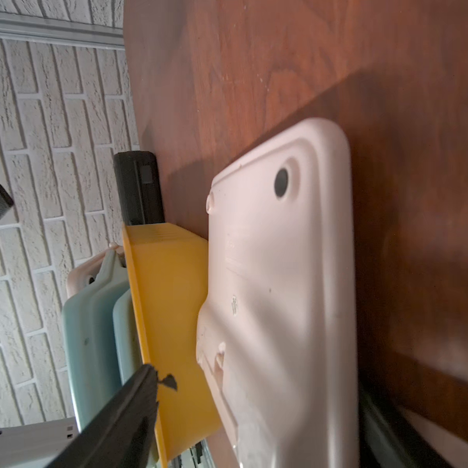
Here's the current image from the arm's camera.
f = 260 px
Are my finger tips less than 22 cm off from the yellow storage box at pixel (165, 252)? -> yes
